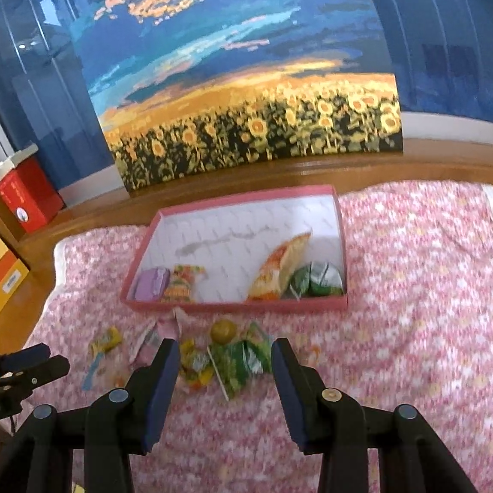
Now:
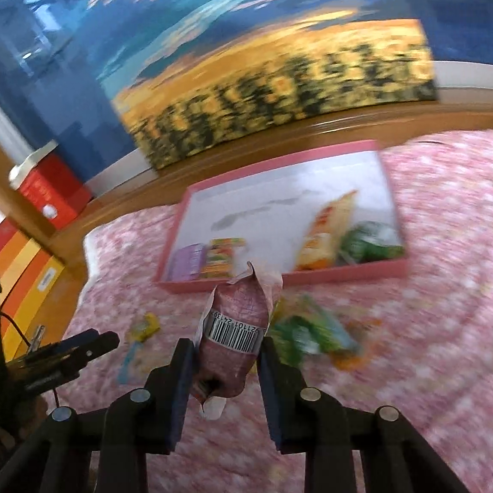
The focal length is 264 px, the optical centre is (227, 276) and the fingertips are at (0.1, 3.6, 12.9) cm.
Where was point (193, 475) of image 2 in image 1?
[151, 473]
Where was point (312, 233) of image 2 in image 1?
[265, 268]
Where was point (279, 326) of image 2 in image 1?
[229, 347]
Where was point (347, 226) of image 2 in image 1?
[297, 264]
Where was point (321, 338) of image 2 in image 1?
[265, 359]
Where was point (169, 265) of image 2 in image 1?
[134, 284]
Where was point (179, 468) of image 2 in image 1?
[138, 467]
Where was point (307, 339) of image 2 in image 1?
[253, 359]
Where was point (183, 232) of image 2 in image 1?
[149, 254]
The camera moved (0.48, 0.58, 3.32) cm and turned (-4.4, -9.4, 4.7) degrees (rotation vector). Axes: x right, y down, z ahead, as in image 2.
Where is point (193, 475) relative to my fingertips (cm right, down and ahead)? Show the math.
Same point in image 1: (151, 473)
Lens distortion: too large to triangulate
Estimated depth ~ 16.5 cm
Right of the camera ~ -2.7 cm
Down from the camera ~ 15.8 cm
Offset = (right, down, depth) - fingertips = (-2.7, 15.8, 16.5) - (0.1, 3.6, 12.9) = (-2.8, 12.2, 3.6) cm
Would the fingertips close on that exact spot? no
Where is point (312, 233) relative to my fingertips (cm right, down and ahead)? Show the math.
Same point in image 1: (265, 268)
Lens distortion: small
Corrected for the turn = (265, 268) rotated by (4.4, 9.4, -4.7) degrees = (309, 242)
Parallax in y = 242 - 233 = 9 px, too small to triangulate
Estimated depth ~ 24.4 cm
Right of the camera ~ 8.3 cm
Down from the camera ~ -4.2 cm
Offset = (right, down, depth) - fingertips = (8.3, -4.2, 24.4) - (0.1, 3.6, 12.9) = (8.2, -7.8, 11.5) cm
Would the fingertips close on that exact spot? no
